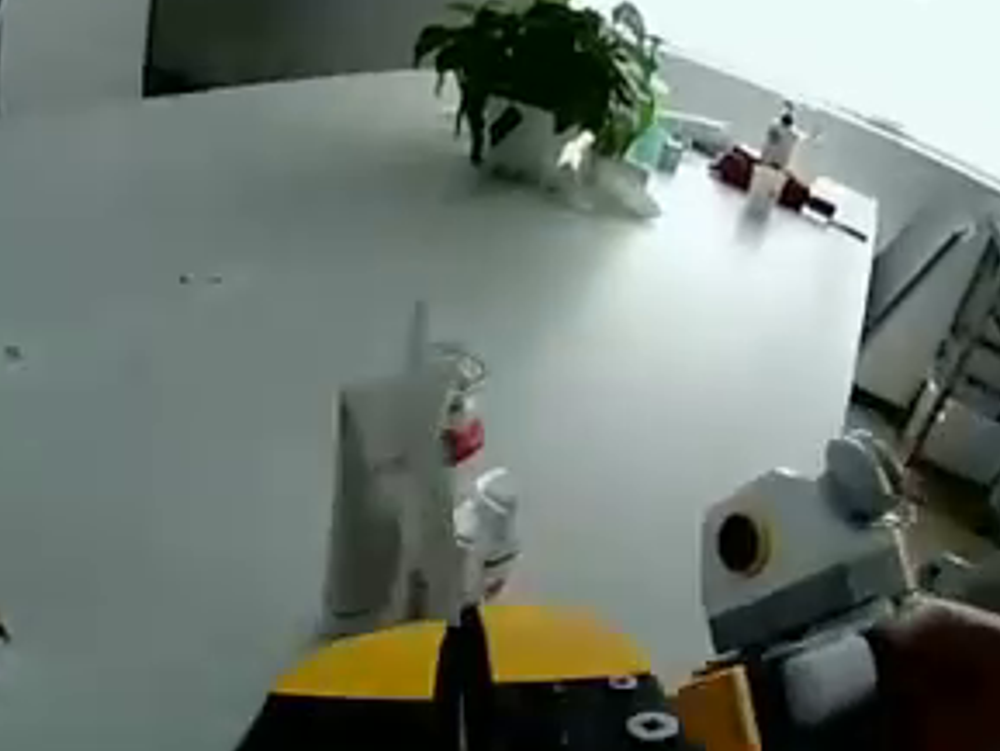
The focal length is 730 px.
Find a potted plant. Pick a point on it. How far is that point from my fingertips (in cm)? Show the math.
Where the fingertips would meet: at (427, 554), depth ≈ 12.4 cm
Potted plant: at (548, 67), depth ≈ 104.9 cm
Ahead = object depth - fingertip depth = 104.9 - 12.4 = 92.5 cm
Right of the fingertips ≈ 16.1 cm
Down from the fingertips ≈ -35.6 cm
Distance = sqrt(ahead^2 + right^2 + down^2) = sqrt(92.5^2 + 16.1^2 + (-35.6)^2) = 100.4 cm
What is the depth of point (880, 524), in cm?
22.1
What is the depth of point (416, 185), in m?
1.05
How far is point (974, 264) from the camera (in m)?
1.86
